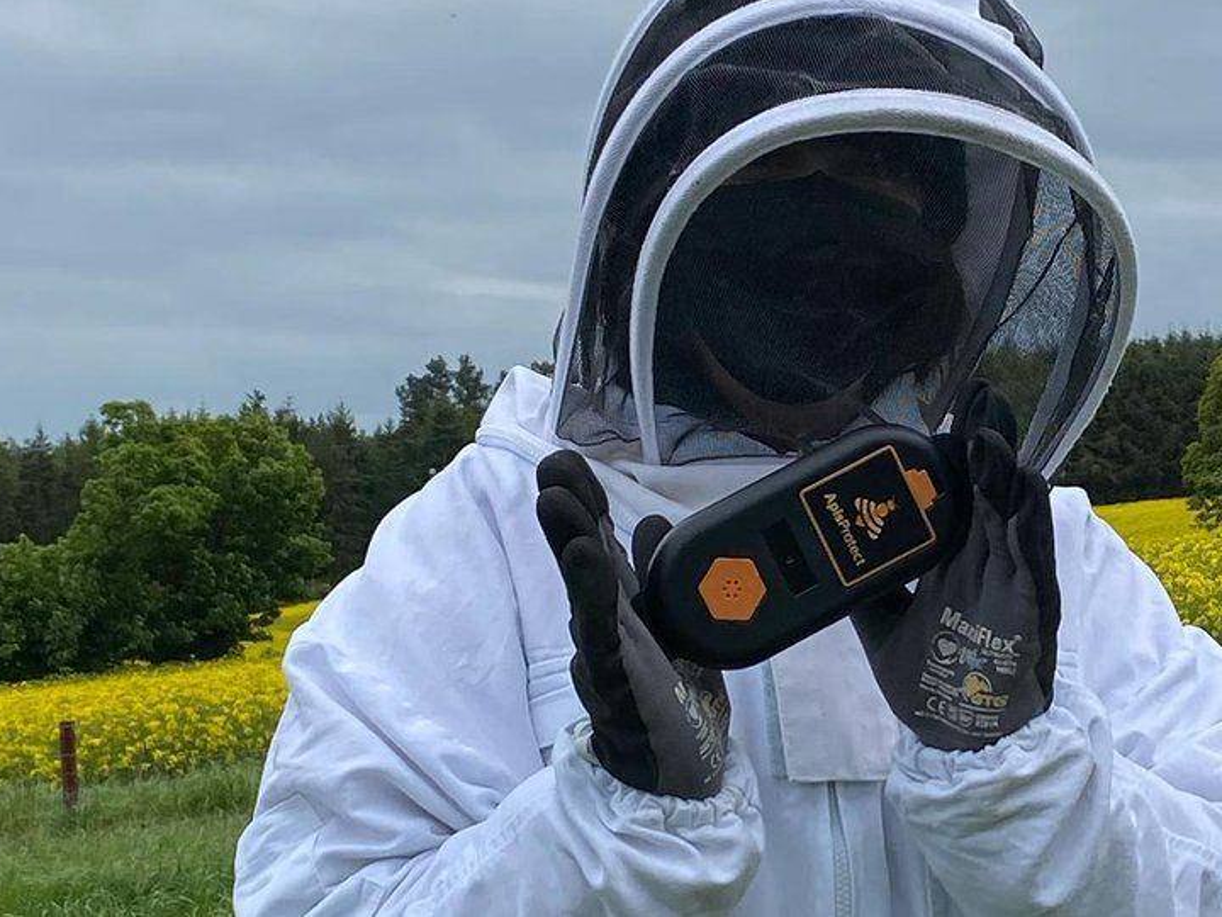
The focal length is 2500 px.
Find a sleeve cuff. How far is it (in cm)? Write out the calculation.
Position in the image: (655, 805)
Edge pixels: (555, 771), (759, 812)
Size in pixels = √((759 − 555)² + (812 − 771)²) = 208 px
True size ≈ 10.9 cm
Depth = focal length × true size / size in pixels = 2500 × 10.9 / 208 = 131.0 cm
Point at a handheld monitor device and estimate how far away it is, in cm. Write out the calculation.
Position in the image: (803, 547)
Edge pixels: (657, 625), (952, 469)
Size in pixels = √((952 − 657)² + (625 − 469)²) = 334 px
True size ≈ 17.5 cm
Depth = focal length × true size / size in pixels = 2500 × 17.5 / 334 = 131.0 cm
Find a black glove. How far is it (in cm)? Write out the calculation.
Position in the image: (976, 601)
Edge pixels: (946, 748), (1007, 405)
Size in pixels = √((1007 − 946)² + (748 − 405)²) = 348 px
True size ≈ 18.3 cm
Depth = focal length × true size / size in pixels = 2500 × 18.3 / 348 = 131.5 cm
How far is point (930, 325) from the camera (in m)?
1.50
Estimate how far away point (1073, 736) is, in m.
1.31
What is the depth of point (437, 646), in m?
1.46
